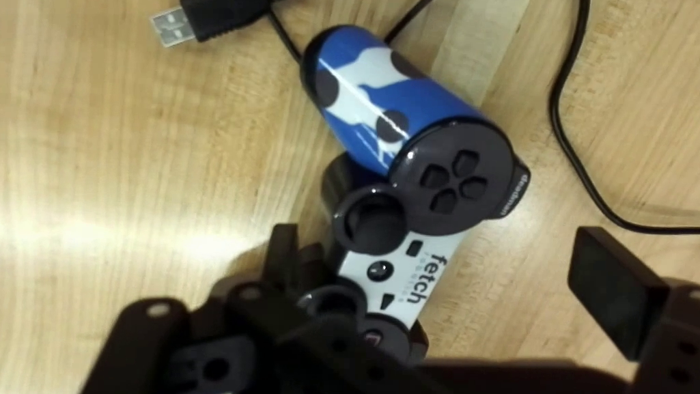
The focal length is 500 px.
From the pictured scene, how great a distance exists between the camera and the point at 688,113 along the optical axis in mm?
224

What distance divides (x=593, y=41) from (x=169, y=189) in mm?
194

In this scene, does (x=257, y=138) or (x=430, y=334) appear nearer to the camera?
(x=257, y=138)

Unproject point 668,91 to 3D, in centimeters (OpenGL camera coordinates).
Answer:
(13.9, 4.6, -21.9)

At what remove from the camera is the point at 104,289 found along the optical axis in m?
0.250

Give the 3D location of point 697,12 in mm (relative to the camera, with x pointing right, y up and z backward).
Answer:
(141, 75, -204)

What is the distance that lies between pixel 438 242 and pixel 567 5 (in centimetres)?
10.9

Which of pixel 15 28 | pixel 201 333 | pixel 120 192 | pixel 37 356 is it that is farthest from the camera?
pixel 37 356

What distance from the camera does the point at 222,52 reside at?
20.2 cm

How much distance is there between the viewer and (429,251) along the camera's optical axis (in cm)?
19.1

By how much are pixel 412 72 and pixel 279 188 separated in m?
0.088

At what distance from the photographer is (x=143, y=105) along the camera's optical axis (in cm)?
21.0

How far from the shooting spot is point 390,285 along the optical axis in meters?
0.196

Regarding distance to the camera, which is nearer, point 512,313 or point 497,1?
point 497,1

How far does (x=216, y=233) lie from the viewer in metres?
0.240

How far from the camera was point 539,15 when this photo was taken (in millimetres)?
201

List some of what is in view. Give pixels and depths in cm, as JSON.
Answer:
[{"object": "game controller", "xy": [429, 177], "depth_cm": 16.4}, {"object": "USB plug", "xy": [225, 8], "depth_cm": 18.1}]

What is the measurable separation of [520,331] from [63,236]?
0.789 ft
